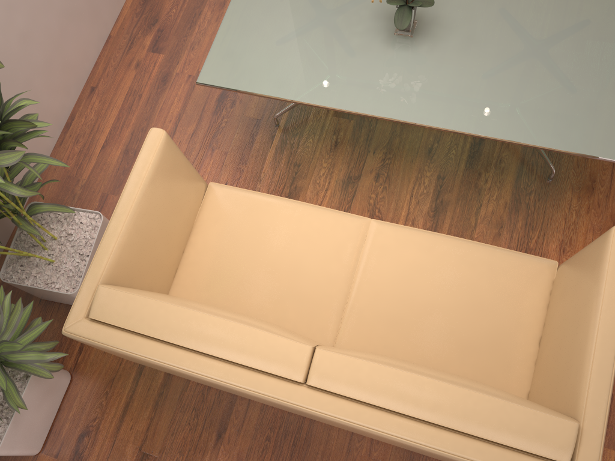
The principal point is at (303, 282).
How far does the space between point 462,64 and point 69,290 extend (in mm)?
2022

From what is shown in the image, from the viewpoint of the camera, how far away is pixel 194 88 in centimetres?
309

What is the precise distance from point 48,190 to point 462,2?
2360mm

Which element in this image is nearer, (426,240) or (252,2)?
(426,240)

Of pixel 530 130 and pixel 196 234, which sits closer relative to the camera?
pixel 530 130

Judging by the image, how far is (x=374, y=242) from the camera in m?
2.21

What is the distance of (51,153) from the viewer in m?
3.09

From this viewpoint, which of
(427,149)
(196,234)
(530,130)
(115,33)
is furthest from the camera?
(115,33)

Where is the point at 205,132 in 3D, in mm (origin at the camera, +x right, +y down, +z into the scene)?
(-555, -840, 2987)

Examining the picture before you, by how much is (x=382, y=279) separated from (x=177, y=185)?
3.04ft

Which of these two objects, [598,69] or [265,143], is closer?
[598,69]

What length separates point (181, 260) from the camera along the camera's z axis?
233cm

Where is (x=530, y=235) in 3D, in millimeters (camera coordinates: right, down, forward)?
(1091, -226, 2555)

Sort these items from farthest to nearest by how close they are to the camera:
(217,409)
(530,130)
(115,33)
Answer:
(115,33) > (217,409) > (530,130)

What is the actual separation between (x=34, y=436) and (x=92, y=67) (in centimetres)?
217

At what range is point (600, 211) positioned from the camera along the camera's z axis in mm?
2544

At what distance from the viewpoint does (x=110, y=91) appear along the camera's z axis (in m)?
3.17

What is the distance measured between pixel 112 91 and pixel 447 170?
2.01 m

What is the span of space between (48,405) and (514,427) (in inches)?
81.6

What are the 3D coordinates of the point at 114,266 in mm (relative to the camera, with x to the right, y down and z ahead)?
(-693, -56, 1941)

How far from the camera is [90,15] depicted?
10.2 feet

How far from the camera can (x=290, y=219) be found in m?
2.28

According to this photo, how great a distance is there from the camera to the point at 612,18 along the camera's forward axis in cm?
221
